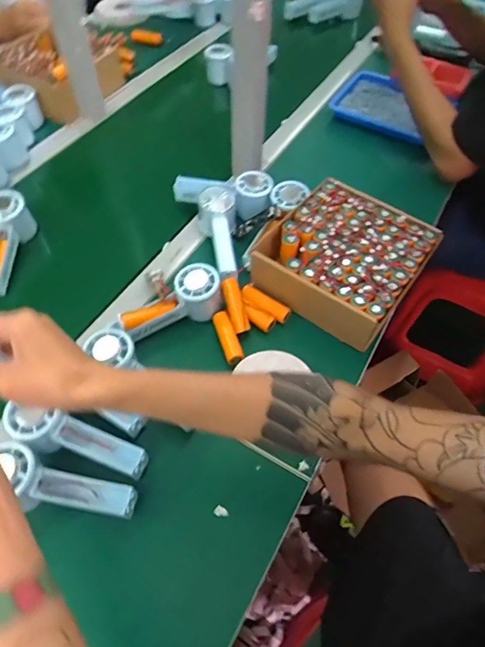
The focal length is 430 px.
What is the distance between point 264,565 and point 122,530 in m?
0.165

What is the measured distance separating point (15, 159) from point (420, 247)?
66.4cm

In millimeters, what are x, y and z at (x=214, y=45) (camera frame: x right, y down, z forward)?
(-57, -574, 886)

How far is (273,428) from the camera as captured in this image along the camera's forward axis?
13.97 inches

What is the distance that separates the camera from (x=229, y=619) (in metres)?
0.466

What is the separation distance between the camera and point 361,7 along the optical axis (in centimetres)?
109.3

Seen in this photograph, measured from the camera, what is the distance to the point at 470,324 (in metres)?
1.085

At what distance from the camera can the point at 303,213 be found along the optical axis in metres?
0.597

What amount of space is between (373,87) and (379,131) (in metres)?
0.195

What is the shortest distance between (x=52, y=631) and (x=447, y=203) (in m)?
0.870

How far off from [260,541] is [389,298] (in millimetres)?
322

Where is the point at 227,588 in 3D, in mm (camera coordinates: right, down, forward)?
(-17, 295, 478)

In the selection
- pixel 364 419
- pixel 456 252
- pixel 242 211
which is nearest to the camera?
pixel 364 419

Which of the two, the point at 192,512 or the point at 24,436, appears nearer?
the point at 24,436

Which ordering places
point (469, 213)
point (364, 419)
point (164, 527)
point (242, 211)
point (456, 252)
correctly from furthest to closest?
point (456, 252) > point (469, 213) > point (242, 211) > point (164, 527) > point (364, 419)

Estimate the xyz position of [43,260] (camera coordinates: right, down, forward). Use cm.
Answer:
(-32.2, -10.2, 69.6)

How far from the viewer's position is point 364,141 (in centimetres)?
83.8

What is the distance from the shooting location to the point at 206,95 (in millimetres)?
961

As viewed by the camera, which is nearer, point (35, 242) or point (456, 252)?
point (35, 242)

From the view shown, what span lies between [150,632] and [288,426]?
0.929 ft

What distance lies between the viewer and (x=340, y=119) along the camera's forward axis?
83.6cm

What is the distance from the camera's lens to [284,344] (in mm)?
672
